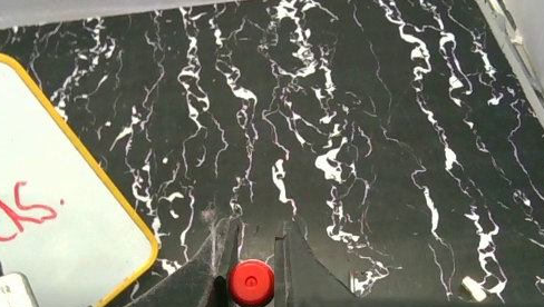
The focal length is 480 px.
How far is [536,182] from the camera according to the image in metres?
0.469

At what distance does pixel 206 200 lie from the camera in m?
0.483

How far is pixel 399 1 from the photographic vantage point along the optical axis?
64.2cm

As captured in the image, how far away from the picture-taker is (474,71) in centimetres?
56.1

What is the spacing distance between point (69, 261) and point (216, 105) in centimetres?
24.4

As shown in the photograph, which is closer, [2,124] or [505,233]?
[2,124]

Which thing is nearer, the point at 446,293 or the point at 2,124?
the point at 2,124

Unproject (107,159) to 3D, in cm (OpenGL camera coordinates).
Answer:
(-17.6, -0.7, -52.2)

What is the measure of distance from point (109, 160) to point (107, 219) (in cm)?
13.6

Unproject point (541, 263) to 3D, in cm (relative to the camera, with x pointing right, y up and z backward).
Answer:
(24.1, -9.8, -42.0)

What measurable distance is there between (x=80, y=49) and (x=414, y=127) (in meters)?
0.426

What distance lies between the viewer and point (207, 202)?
0.482 m

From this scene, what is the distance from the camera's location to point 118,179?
0.505 meters

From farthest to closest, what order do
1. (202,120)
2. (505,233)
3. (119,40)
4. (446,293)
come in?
(119,40) > (202,120) > (505,233) > (446,293)

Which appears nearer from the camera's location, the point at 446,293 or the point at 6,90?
the point at 6,90

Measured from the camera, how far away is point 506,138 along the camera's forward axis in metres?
0.503

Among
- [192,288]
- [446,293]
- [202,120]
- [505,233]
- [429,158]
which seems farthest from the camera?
[202,120]

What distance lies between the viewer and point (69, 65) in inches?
24.18

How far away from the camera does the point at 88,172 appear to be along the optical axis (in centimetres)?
38.6

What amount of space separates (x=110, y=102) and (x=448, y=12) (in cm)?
43.7

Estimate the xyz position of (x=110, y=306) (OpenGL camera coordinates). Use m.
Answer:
(-0.141, -0.134, -0.421)

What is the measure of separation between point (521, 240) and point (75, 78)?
526 millimetres

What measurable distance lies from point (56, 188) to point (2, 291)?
15.4 cm
